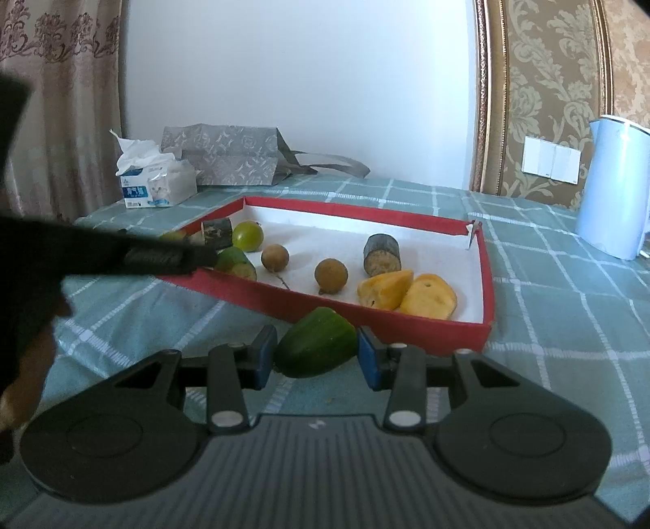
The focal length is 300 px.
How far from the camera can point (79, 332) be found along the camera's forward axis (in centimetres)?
20.7

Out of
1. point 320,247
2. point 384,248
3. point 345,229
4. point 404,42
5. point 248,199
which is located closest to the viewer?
point 384,248

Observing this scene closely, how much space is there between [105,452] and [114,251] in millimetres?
91

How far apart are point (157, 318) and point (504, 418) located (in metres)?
0.26

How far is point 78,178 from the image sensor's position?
846 mm

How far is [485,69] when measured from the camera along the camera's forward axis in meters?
0.51

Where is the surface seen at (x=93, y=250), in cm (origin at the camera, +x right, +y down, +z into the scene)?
(-8.9, -0.3, 9.8)

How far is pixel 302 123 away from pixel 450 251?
0.64 metres

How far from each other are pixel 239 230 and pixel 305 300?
14.8cm

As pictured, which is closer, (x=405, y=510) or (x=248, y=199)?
(x=405, y=510)

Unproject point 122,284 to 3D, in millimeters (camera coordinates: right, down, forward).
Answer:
(-210, 28, 281)

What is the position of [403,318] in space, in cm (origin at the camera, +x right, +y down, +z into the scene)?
(5.6, 3.8, 18.8)

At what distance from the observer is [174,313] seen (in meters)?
0.24

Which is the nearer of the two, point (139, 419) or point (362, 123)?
point (139, 419)

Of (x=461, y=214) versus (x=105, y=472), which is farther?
(x=461, y=214)

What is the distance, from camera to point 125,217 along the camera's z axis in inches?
18.50

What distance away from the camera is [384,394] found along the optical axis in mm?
171

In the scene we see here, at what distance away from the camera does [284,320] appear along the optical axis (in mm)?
236

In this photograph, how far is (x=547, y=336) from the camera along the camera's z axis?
0.649ft

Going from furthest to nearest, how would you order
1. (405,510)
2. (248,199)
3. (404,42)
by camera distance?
(404,42) → (248,199) → (405,510)

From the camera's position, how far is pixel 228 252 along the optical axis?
26.1cm

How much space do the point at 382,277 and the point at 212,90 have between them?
35.85 inches

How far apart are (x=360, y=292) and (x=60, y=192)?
1131 millimetres
